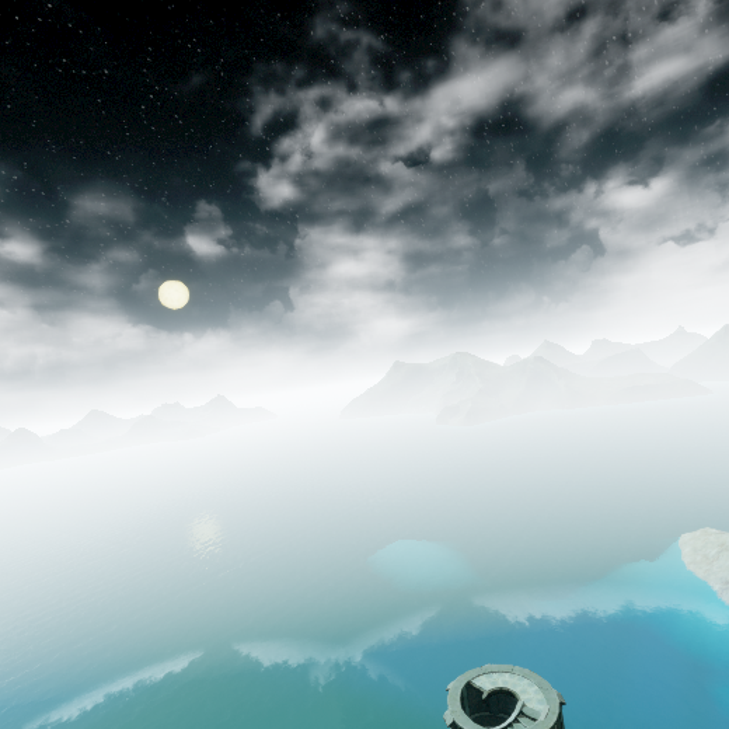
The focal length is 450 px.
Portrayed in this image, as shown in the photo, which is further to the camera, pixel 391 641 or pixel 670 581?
pixel 391 641

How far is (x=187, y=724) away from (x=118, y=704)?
1444 cm

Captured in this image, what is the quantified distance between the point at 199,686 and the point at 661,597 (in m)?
73.1

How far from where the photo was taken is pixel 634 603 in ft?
221

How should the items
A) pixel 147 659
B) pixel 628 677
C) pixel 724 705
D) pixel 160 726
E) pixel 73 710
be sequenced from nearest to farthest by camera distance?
pixel 724 705 → pixel 628 677 → pixel 160 726 → pixel 73 710 → pixel 147 659

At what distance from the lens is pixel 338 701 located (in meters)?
65.9

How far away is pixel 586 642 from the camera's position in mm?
64867

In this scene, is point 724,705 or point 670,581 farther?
point 670,581

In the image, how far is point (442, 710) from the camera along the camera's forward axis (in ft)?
191

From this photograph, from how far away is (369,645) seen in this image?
76.7 m

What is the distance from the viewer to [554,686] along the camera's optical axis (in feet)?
190

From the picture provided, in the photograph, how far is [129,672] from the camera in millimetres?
75302

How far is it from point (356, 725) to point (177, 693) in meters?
30.3

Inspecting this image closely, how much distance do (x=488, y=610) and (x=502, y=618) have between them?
3.24 meters

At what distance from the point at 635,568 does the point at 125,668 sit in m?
89.6

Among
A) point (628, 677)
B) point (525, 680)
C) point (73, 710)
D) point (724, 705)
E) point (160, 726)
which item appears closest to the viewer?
point (525, 680)

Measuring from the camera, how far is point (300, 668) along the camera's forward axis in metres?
73.8

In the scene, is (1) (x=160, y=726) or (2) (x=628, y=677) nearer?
(2) (x=628, y=677)

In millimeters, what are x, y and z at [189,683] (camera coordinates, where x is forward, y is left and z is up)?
(71715, 28132, -51986)

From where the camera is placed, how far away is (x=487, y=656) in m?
67.0

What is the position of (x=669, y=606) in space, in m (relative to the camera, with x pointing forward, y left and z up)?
(64.34, -44.82, -35.83)

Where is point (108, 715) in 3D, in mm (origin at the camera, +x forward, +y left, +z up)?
(67753, 38973, -54000)

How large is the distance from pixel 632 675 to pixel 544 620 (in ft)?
45.1
